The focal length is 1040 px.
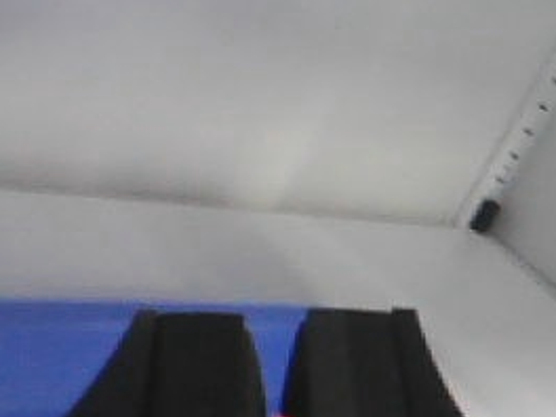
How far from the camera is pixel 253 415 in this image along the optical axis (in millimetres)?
93

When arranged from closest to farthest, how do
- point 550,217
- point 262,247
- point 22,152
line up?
point 22,152 < point 262,247 < point 550,217

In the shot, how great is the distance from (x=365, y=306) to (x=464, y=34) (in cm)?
18.9

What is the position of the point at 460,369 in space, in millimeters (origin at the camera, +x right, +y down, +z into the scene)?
(93, 82, 545)

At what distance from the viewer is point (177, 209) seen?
0.55 m

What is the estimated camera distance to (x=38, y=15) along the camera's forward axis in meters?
0.47

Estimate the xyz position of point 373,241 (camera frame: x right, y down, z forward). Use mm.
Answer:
(58, 19, 635)

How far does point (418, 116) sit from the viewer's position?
0.67 meters

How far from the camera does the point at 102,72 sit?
0.51 meters

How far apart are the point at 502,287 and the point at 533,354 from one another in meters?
0.07

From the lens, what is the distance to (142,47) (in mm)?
508

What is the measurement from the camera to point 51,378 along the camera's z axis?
1.212 feet

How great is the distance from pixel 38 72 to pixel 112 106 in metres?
0.05

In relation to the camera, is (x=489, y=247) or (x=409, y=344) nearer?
(x=409, y=344)

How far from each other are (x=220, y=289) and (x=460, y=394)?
13.0 cm

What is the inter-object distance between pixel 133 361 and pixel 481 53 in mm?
593

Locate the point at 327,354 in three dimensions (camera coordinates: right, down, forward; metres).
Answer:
(0.005, 0.014, 0.105)

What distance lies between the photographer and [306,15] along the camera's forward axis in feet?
1.83

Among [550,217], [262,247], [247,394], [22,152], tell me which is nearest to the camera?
[247,394]

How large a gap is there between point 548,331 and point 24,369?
1.250 feet

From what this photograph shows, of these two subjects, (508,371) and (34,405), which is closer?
(34,405)

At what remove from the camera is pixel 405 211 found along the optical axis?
714 millimetres
